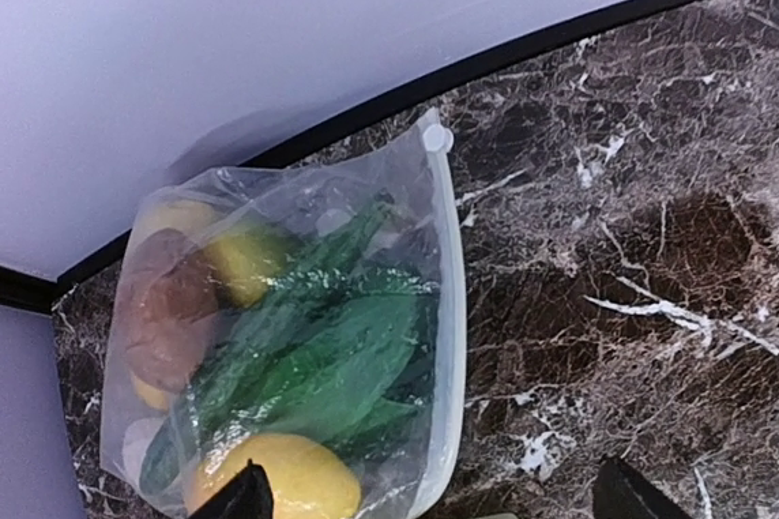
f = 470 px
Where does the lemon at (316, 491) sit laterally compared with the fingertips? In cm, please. left 5.0cm
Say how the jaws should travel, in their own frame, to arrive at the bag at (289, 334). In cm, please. left 6.7cm, down 4.0cm, forward 11.4cm
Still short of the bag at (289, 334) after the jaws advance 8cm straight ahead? yes
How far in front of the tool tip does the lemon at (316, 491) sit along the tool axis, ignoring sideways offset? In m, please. 0.058m
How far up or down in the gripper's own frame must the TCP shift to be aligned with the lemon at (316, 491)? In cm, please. down 8.6cm
